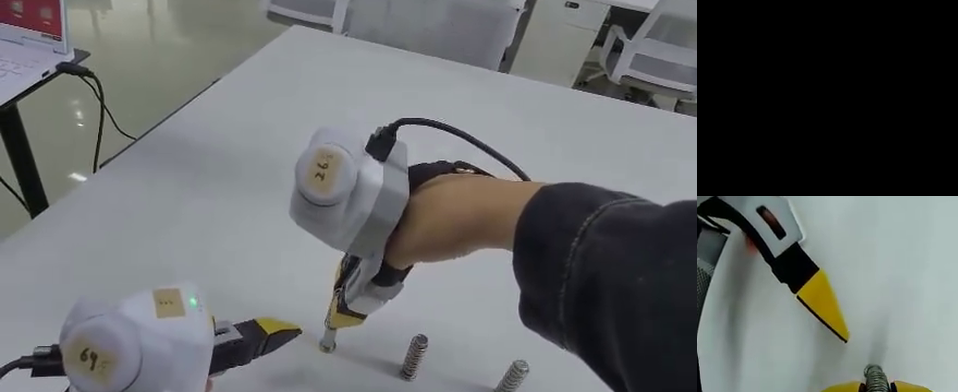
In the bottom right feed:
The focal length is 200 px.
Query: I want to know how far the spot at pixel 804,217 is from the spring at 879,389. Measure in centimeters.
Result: 20.0 centimetres
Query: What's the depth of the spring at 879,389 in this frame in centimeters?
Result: 10.6 centimetres
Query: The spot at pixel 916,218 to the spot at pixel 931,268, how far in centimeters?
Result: 6.6 centimetres
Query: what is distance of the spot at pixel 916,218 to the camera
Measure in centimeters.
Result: 20.2 centimetres
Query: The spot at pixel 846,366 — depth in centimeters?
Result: 17.2 centimetres
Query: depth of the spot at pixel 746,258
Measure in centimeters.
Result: 22.3 centimetres
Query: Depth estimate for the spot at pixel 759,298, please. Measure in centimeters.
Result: 20.6 centimetres
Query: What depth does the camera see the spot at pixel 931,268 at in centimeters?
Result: 18.4 centimetres
